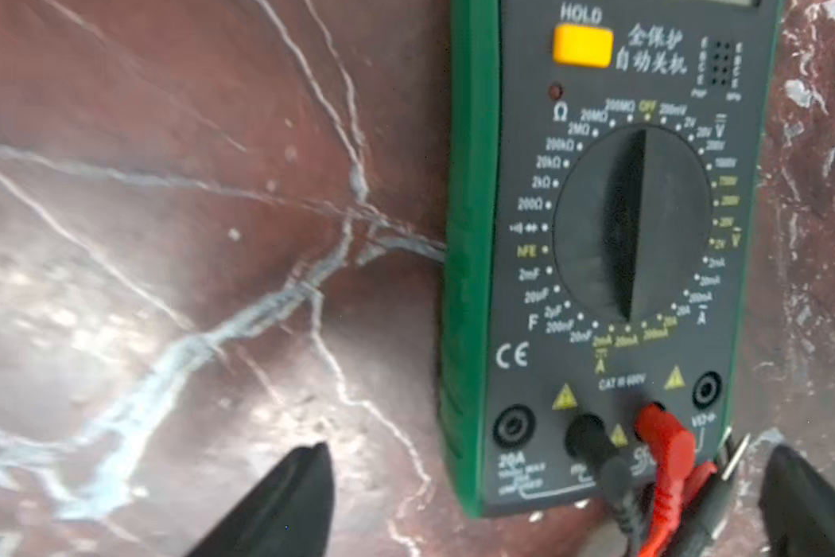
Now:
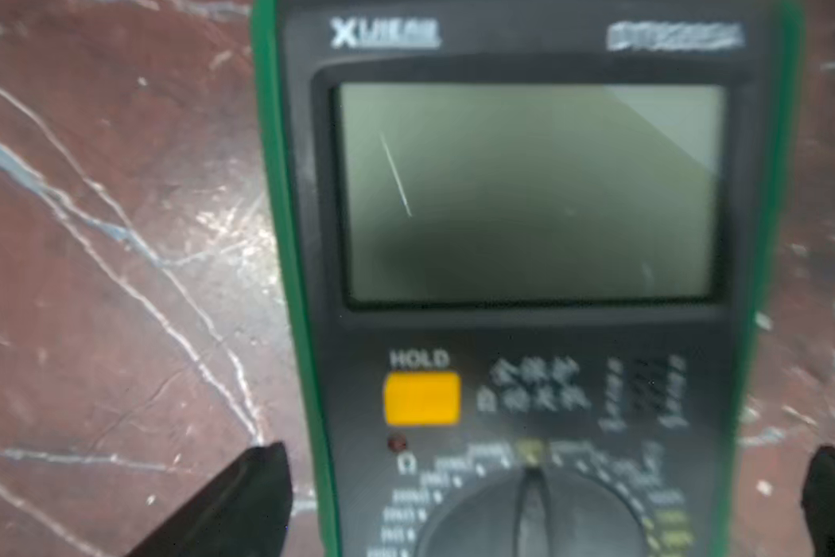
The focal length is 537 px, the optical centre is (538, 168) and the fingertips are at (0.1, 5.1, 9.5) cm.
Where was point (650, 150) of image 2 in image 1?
out of view
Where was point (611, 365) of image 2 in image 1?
[702, 42]
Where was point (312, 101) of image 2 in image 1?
out of view
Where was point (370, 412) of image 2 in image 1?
[538, 59]
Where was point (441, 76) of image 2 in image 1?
out of view
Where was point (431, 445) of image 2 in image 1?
[580, 97]
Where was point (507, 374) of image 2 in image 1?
[639, 38]
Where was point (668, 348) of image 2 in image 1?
[734, 37]
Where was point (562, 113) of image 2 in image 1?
out of view
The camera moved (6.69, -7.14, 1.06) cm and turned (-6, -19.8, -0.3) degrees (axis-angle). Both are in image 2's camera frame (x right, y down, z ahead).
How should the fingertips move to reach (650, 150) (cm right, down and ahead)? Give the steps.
In image 1: out of view, so can't triangulate
Depth: about 8.7 cm
Right of the camera = (x - centre x) * depth / focal length = (650 - 538) * 8.7 / 537 = 1.8 cm
Down from the camera = (y - centre y) * depth / focal length = (150 - 168) * 8.7 / 537 = -0.3 cm
Offset = (right, down, depth) - fingertips = (1.8, -0.3, 8.7) - (0.1, 5.1, 9.5) = (1.7, -5.4, -0.8) cm
Would the fingertips close on that exact spot? no
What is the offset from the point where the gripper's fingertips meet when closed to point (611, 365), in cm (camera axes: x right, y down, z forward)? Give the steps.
In image 1: (702, 42)
Lens distortion: small
With the camera's turn undone = (702, 42) rotated by (6, 19.8, 0.3) degrees = (952, -50)
Shift in y = -50 - 365 = -415 px
Pixels from centre = -50 - 168 = -218 px
Depth = (focal length * move down - pixels from centre * move ahead) / shift = (537 * (-7.14) - (-218) * 1.06) / (-415) = (-3834.18 - (-231.08)) / (-415) = -3603.1 / (-415) = 8.7 cm
Right of the camera: about 1.2 cm
Down from the camera: about 3.0 cm
Offset = (right, down, depth) - fingertips = (1.2, 3.0, 8.7) - (0.1, 5.1, 9.5) = (1.1, -2.1, -0.8) cm
Would the fingertips close on that exact spot? no
